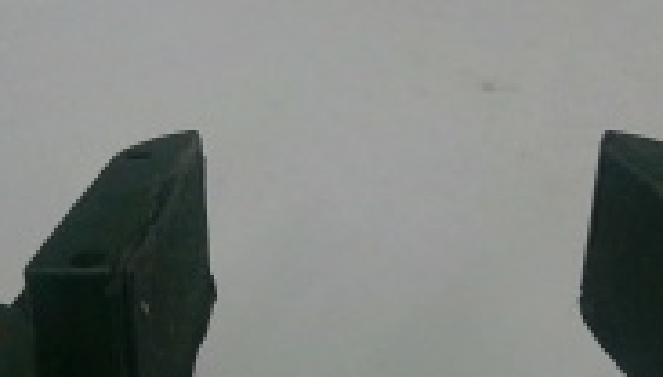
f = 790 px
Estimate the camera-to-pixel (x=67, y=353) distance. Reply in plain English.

The depth is 77 mm.

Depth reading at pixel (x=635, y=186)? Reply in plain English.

Looks like 94 mm.

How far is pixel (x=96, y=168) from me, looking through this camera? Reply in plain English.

215 mm or so.

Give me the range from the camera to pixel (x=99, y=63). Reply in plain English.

The camera is 244 mm from pixel (x=99, y=63).

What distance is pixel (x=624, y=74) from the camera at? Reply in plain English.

246 mm, roughly.

